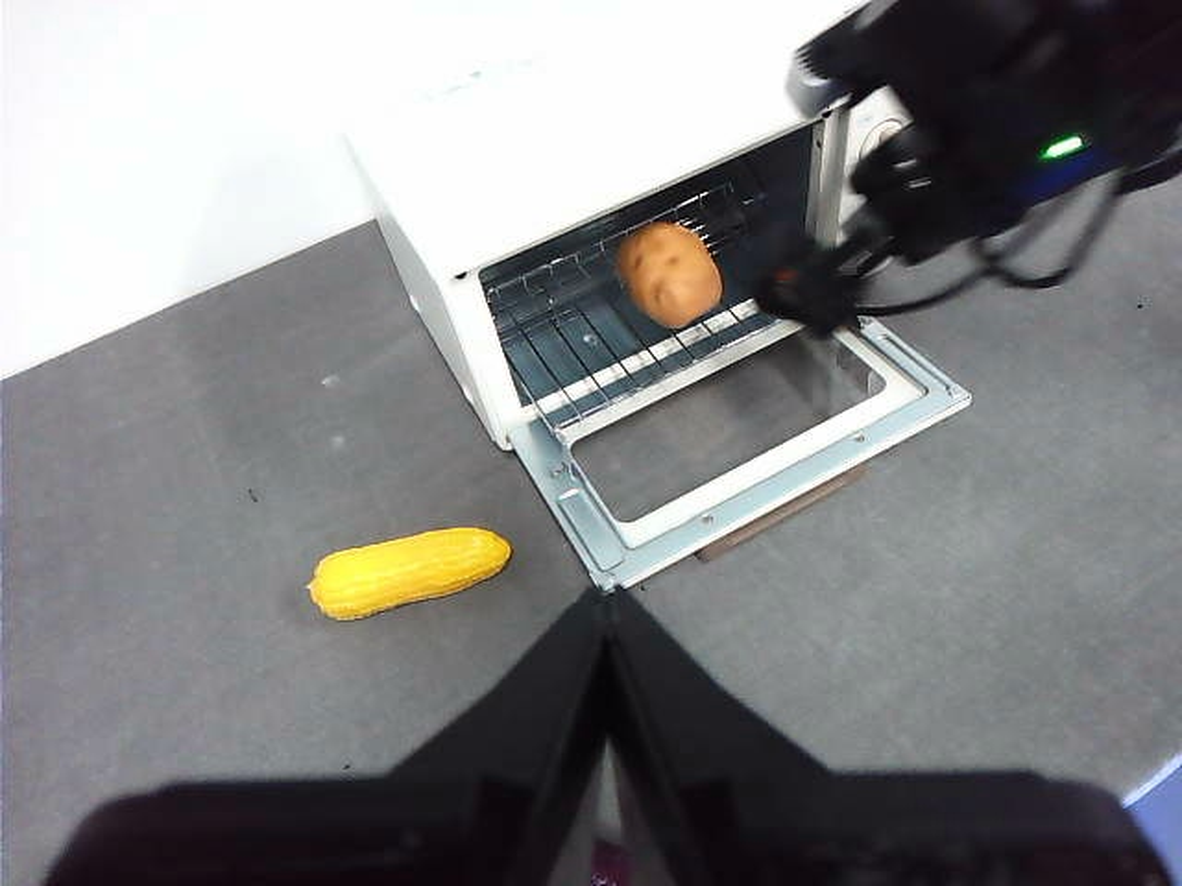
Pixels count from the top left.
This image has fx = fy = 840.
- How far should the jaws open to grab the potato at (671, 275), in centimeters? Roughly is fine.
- 6 cm
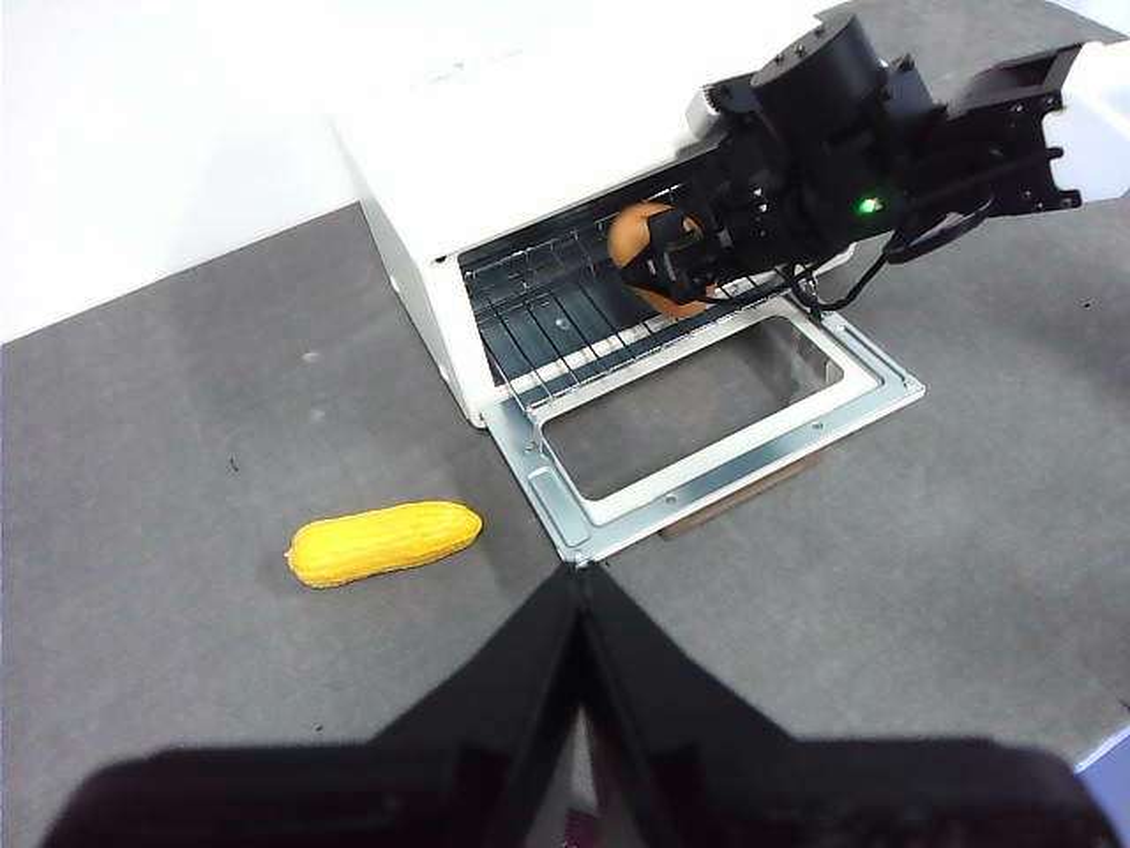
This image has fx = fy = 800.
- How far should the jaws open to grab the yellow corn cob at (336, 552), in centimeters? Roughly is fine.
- 4 cm
